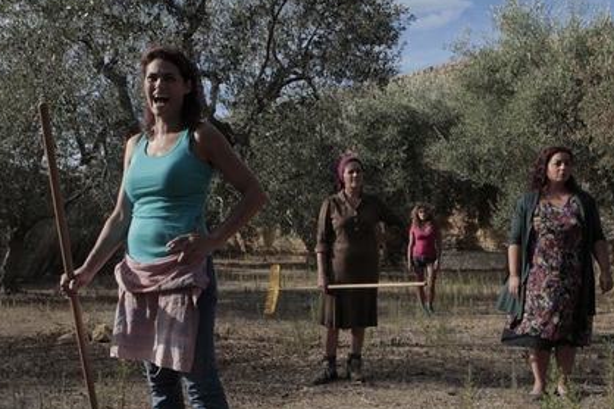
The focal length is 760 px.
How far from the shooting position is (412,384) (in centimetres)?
588

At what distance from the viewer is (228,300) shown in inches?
509

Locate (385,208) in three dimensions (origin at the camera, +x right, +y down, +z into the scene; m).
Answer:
(0.63, 0.03, 6.04)

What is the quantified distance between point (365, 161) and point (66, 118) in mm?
10877

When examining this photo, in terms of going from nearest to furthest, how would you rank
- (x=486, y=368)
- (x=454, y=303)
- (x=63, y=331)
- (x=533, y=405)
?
(x=533, y=405) → (x=486, y=368) → (x=63, y=331) → (x=454, y=303)

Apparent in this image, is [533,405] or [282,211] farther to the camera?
[282,211]

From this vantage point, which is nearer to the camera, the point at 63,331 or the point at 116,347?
the point at 116,347

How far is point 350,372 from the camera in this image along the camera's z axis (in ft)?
19.9

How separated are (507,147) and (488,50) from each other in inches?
99.8

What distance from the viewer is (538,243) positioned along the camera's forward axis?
497cm

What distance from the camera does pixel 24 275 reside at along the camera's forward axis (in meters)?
17.6

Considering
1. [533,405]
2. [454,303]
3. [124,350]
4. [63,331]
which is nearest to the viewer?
[124,350]

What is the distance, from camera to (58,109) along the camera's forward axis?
384 inches

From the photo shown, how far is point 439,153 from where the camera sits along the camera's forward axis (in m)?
16.2

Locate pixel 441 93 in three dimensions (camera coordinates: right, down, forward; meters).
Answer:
(3.74, -3.08, 20.93)

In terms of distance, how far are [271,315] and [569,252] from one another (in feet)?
20.5

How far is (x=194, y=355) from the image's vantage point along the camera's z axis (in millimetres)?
3023

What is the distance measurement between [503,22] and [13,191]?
30.3 feet

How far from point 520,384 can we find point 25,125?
25.2 ft

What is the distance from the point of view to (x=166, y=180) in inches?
121

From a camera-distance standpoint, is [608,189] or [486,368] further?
[608,189]

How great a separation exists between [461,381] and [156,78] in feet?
12.7

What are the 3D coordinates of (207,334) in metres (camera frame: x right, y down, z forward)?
(-0.39, 0.52, 3.06)
